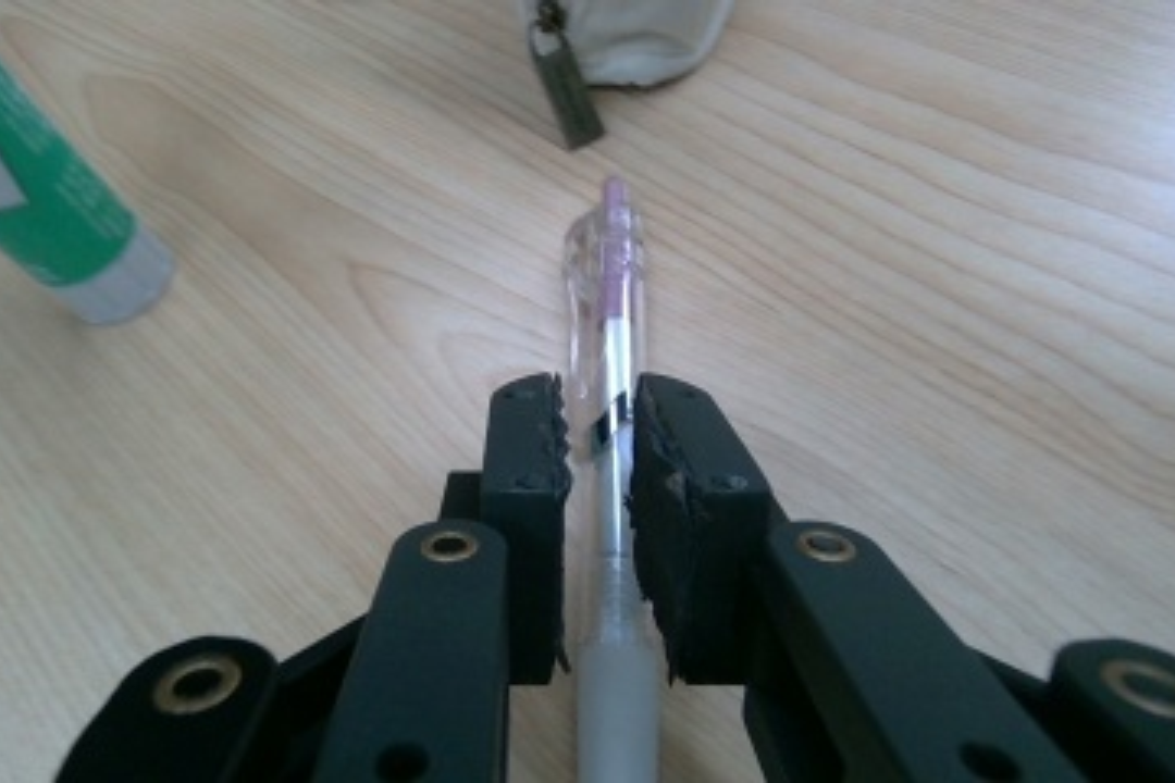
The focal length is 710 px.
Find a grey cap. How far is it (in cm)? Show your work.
Location: (119, 285)
Edge pixels: (80, 312), (168, 251)
Size in pixels = √((168 - 80)² + (312 - 251)²) = 107 px
Real size ≈ 2.3 cm
Depth = focal length × real size / size in pixels = 710 × 2.3 / 107 = 15.3 cm
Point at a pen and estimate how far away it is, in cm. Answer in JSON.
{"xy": [605, 285], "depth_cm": 12.9}
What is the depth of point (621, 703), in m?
0.084
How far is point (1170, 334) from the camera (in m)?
0.124
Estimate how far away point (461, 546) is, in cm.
7.1
